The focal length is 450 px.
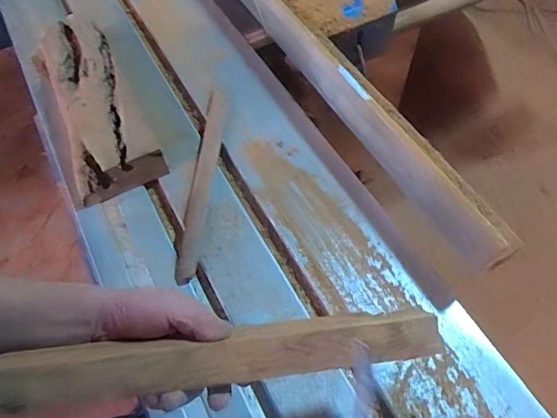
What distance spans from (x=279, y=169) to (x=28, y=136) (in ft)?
4.744

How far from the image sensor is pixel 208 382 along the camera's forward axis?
358mm

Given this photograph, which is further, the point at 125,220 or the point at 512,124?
the point at 512,124

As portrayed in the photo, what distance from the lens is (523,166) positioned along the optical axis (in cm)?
153.8

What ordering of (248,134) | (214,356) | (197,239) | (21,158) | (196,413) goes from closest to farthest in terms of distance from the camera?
(214,356)
(196,413)
(197,239)
(248,134)
(21,158)

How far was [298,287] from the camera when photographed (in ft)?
1.892

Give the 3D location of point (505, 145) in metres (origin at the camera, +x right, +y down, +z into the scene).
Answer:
(0.926, -0.261, 1.842)

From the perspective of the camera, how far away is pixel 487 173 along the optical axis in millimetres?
1609

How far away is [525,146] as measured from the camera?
1793 millimetres

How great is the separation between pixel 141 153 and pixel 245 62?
0.275 metres

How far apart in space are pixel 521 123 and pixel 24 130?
6.360 ft

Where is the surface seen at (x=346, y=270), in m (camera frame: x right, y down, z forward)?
(0.085, 0.076, 0.566)

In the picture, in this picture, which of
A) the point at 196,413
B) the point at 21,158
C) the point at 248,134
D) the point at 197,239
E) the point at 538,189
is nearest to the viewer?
the point at 196,413

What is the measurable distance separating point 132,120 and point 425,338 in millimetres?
492

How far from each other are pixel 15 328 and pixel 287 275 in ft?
1.019

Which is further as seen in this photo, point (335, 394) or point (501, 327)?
point (501, 327)

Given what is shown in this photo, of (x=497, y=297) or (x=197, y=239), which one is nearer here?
(x=197, y=239)

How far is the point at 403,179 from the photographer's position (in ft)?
2.115

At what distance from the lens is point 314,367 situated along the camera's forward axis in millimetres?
371

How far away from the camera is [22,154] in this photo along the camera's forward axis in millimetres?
1718

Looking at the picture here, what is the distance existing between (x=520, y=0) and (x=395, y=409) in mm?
2239

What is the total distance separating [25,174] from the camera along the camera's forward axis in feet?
5.516

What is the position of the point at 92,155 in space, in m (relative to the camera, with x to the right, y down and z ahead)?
(-0.250, -0.072, 0.607)
